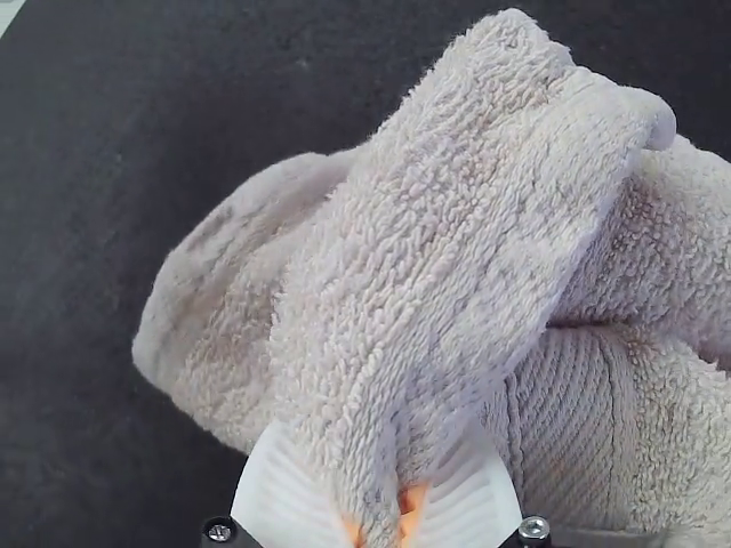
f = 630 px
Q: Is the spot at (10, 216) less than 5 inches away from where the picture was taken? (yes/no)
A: no
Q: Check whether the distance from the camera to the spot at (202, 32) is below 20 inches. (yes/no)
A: yes
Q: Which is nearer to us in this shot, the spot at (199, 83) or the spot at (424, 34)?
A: the spot at (424, 34)
